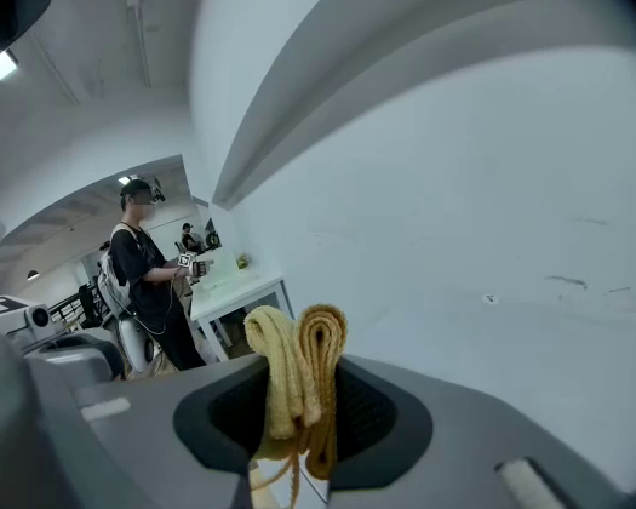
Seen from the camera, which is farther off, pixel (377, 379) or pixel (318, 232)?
pixel (318, 232)
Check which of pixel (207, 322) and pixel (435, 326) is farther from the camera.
pixel (207, 322)
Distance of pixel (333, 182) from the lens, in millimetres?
542
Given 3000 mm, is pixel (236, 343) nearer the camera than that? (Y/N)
Y
